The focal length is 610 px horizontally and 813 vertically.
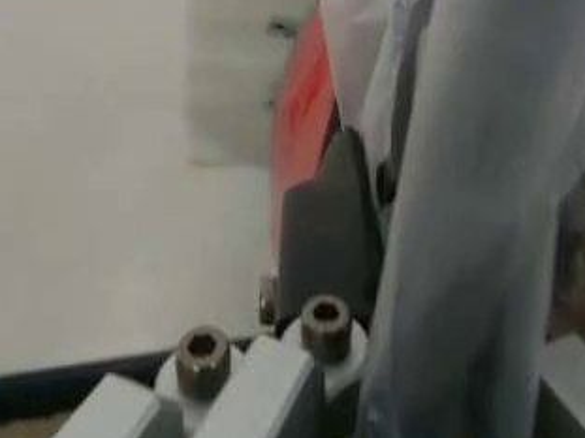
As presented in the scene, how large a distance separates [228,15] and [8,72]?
16.2cm

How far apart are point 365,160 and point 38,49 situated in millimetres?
379

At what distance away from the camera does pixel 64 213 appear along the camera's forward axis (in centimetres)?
52.3

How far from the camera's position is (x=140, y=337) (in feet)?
2.048

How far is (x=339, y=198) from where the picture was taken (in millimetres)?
121

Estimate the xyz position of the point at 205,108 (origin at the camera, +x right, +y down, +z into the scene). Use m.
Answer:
(-0.069, -0.067, 0.493)

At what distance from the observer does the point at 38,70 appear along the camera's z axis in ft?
1.468

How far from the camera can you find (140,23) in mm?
445

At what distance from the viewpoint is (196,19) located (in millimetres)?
451

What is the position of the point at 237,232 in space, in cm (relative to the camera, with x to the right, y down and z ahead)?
(-5.0, 0.9, 57.8)

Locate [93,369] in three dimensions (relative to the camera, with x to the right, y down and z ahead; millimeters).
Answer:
(-199, 112, 625)

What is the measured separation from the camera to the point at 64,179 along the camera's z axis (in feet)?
1.654

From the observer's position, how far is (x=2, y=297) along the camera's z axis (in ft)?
1.829

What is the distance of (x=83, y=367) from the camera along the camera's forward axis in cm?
62.5

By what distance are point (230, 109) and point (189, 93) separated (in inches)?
1.38

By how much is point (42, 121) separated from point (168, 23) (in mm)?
115
